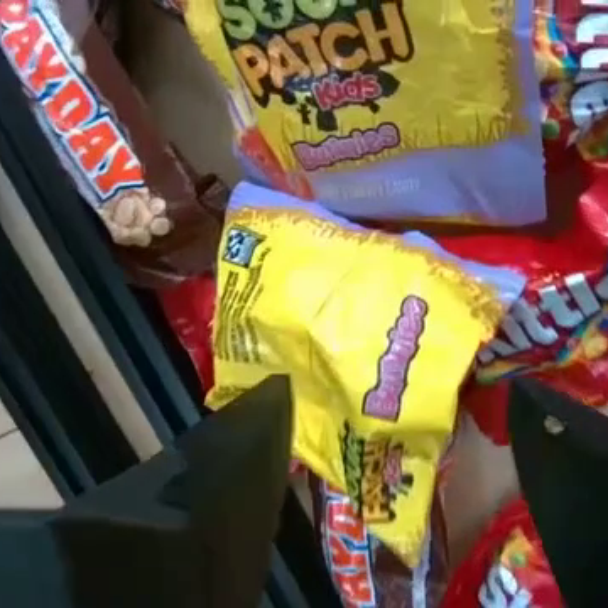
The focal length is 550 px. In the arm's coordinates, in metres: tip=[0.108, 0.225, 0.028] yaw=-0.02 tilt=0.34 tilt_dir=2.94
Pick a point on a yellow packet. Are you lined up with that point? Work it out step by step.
Yellow packet: pixel (353, 365)
Where the gripper would land: (407, 403)
Error right in the picture: about -0.011 m
Error up in the picture: about 0.008 m
Picture right, in the arm's axes = (cos(yaw), sin(yaw)) = (cos(-0.02), sin(-0.02)) = (1.000, -0.020)
Picture up, in the arm's axes = (-sin(yaw), cos(yaw)) = (0.020, 1.000)
Move = error right * picture right + error up * picture up = -0.011 * (1.000, -0.020) + 0.008 * (0.020, 1.000) = (-0.011, 0.008) m
Target = tip + move = (0.108, 0.225) + (-0.011, 0.008) = (0.097, 0.233) m
Distance to move = sqrt((-0.011)^2 + 0.008^2) = 0.014 m
Lined up (within 0.02 m)? 0.014 < 0.02, so yes
